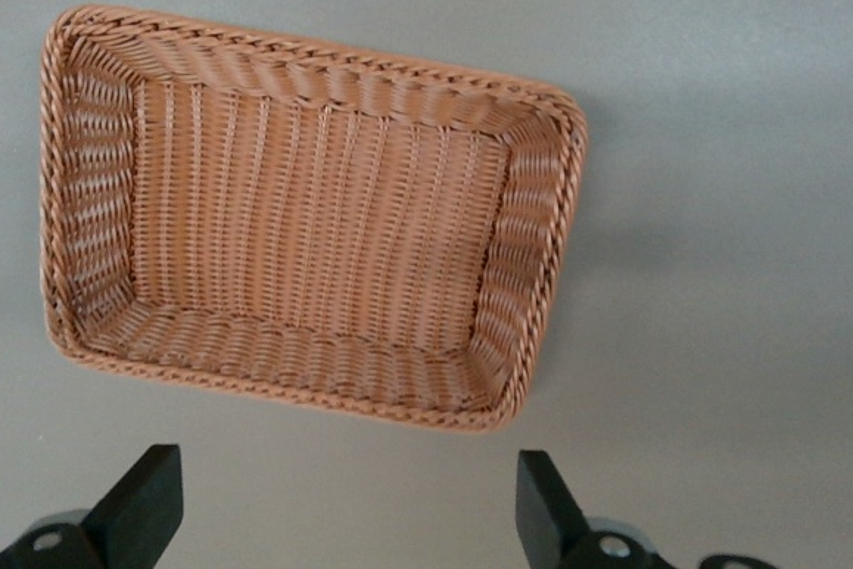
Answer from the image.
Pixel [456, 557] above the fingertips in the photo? No.
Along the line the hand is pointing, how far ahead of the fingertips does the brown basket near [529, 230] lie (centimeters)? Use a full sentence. The brown basket near [529, 230] lies ahead of the gripper tips, along the gripper axis, by 24.1 cm.
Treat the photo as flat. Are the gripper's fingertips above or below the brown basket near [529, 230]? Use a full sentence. The gripper's fingertips appear below the brown basket near [529, 230] in the photo.
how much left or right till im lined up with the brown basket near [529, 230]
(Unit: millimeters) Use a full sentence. Measured left/right from the fingertips, the brown basket near [529, 230] sits 110 mm to the right.
